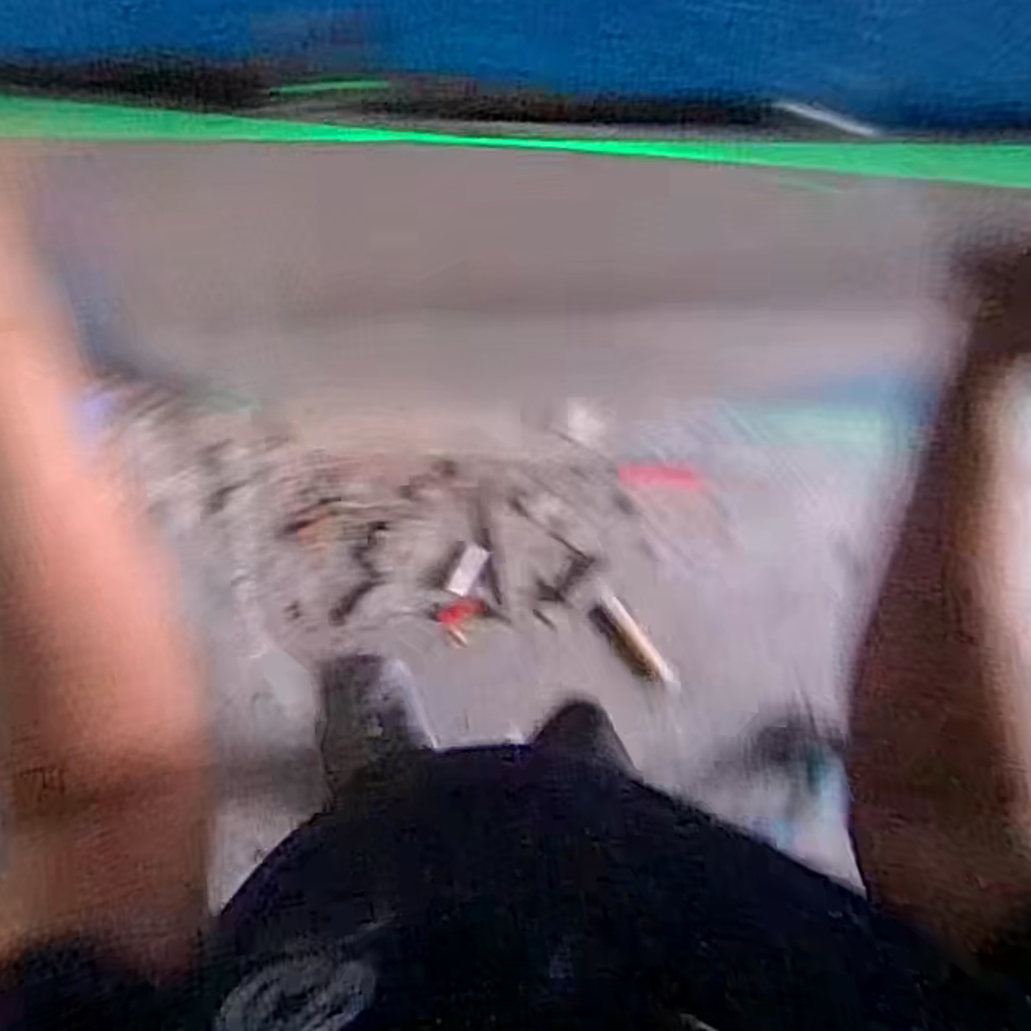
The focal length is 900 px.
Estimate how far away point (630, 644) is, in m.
1.371
